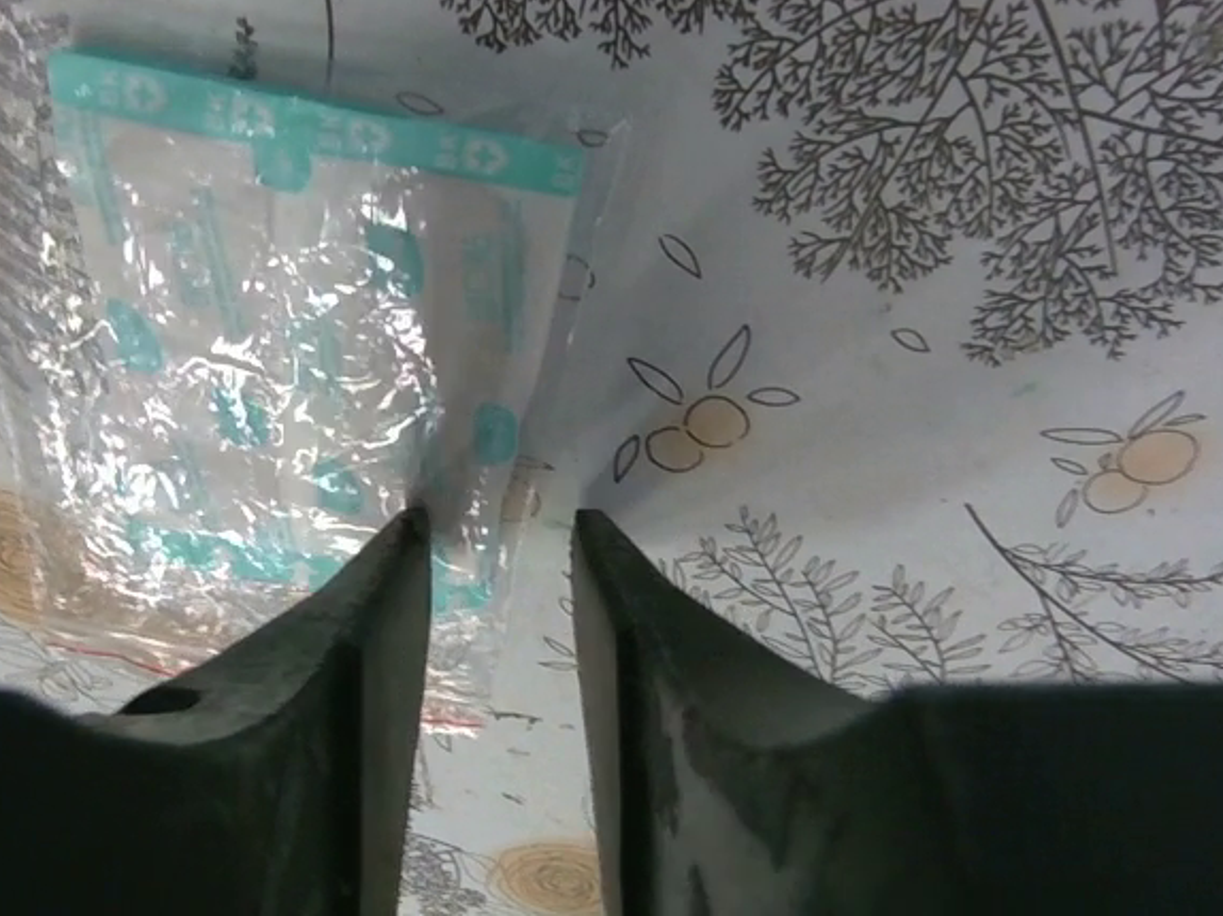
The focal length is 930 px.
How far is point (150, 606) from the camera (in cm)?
17.8
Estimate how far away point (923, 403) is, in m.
0.13
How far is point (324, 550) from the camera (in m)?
0.15
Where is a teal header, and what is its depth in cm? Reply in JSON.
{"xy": [216, 107], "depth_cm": 11.1}
